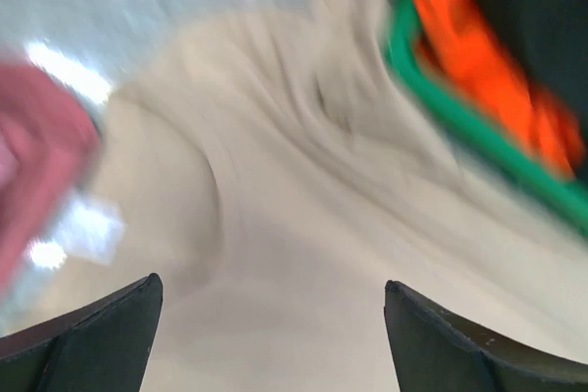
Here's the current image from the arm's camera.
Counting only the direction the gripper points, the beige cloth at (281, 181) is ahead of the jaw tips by 5.2 inches.
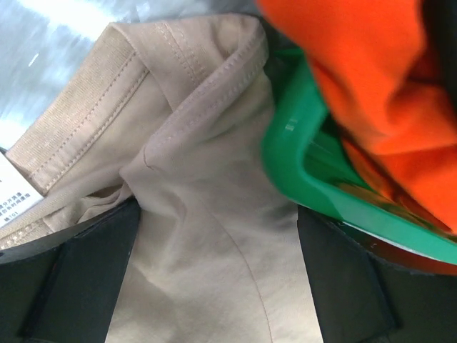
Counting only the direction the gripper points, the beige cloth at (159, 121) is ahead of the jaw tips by 0.7 inches.
